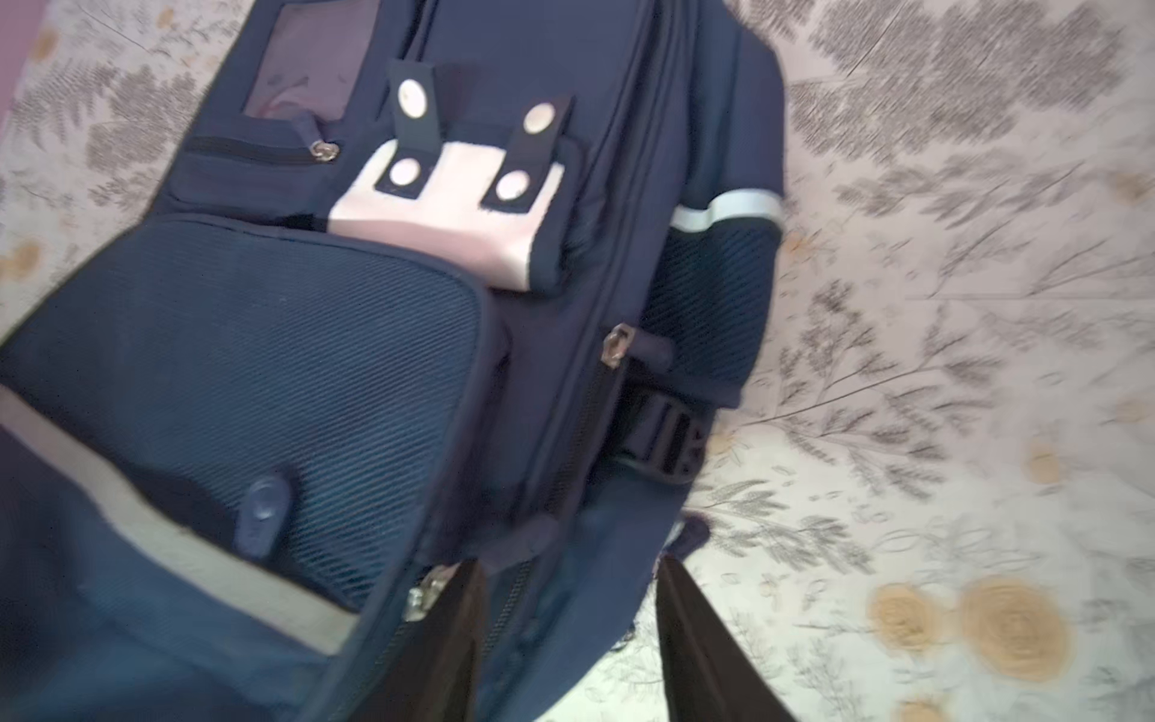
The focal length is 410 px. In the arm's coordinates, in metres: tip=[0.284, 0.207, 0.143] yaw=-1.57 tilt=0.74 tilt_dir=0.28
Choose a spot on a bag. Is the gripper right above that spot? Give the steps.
Bag: pixel (406, 347)
Spot straight below the gripper: (627, 508)
Gap right in the image ~ -0.058 m
Gap up in the image ~ 0.060 m
Image right, in the arm's axes = (cos(yaw), sin(yaw)) = (cos(-1.57), sin(-1.57)) = (0.001, -1.000)
Image up, in the arm's axes = (-sin(yaw), cos(yaw)) = (1.000, 0.001)
Move = gap right * image right + gap up * image up = -0.058 * (0.001, -1.000) + 0.060 * (1.000, 0.001) = (0.060, 0.058) m
Target = tip + move = (0.284, 0.207) + (0.060, 0.058) = (0.344, 0.265) m
Distance to move = sqrt(0.060**2 + 0.058**2) = 0.083 m
Lined up (within 0.02 m)? 0.083 >= 0.02, so no
